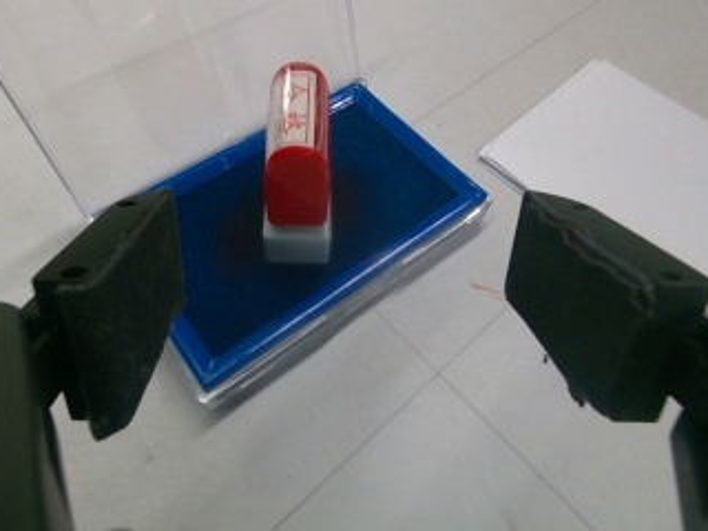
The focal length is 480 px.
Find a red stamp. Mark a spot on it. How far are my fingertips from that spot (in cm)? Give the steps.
Where the fingertips would meet: at (335, 244), depth ≈ 10.8 cm
Red stamp: at (297, 167), depth ≈ 14.0 cm
Ahead = object depth - fingertip depth = 14.0 - 10.8 = 3.2 cm
Right of the fingertips ≈ -1.0 cm
Down from the fingertips ≈ -2.4 cm
Total distance = √(ahead² + right² + down²) = √(3.2² + (-1.0)² + (-2.4)²) = 4.1 cm
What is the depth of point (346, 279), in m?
0.17
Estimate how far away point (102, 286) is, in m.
0.07
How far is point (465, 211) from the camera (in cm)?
19.0
